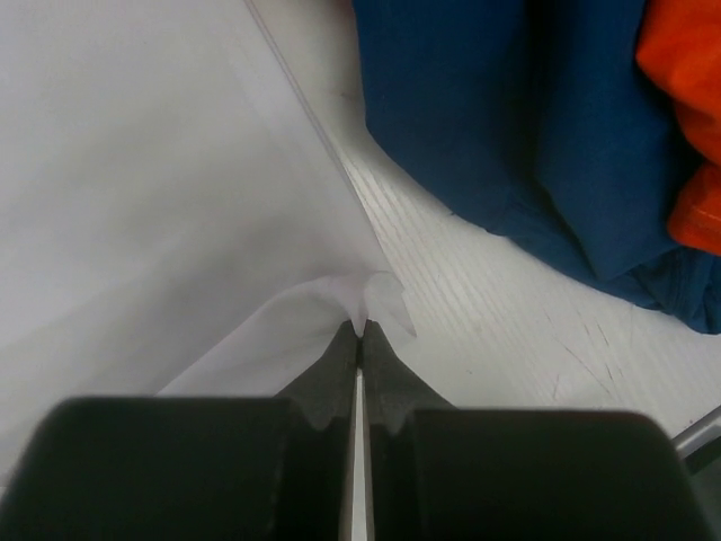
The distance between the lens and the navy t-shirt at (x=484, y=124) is 18.2 centimeters.
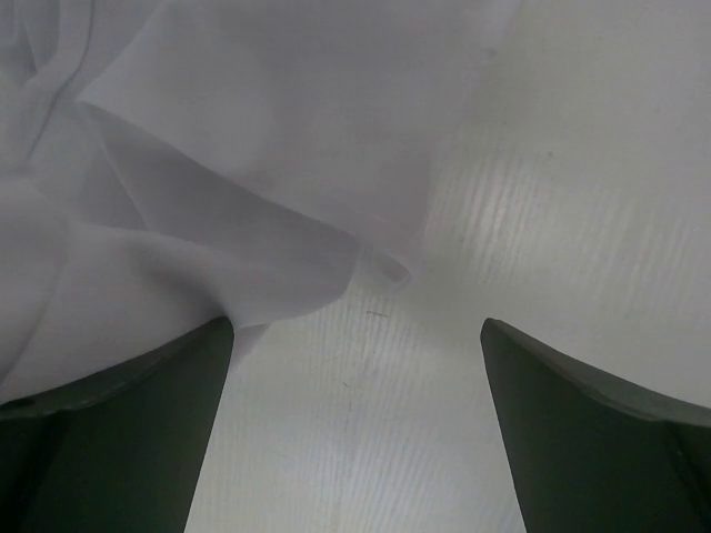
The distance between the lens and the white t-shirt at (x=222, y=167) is 18.4 centimeters.
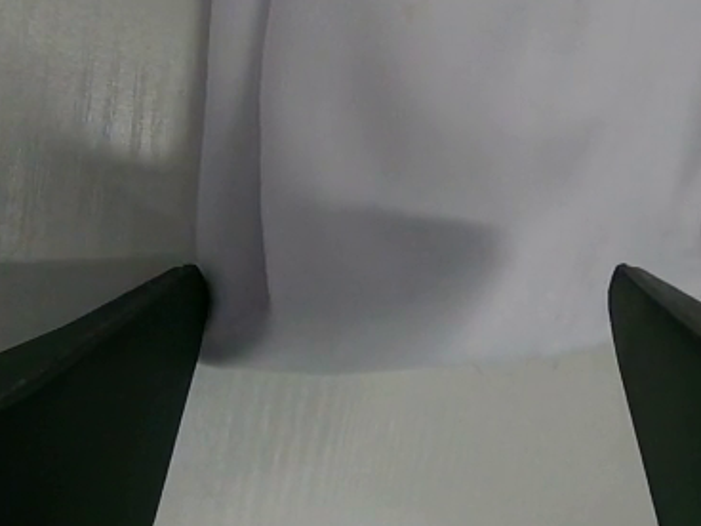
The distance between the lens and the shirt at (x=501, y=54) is 18.4 centimeters.
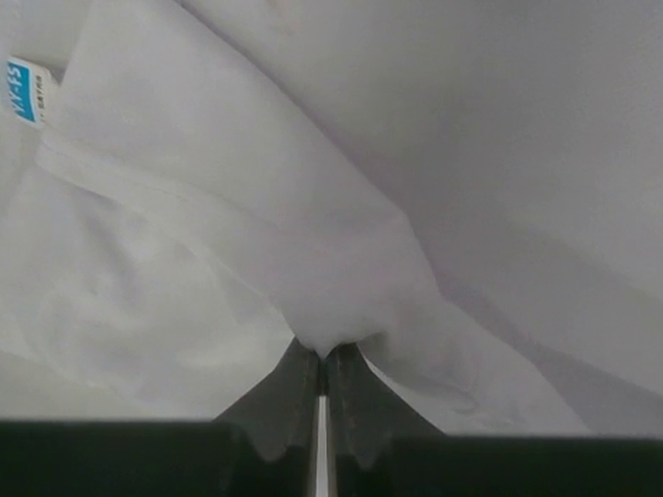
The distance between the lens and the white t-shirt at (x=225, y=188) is 18.2 centimeters.
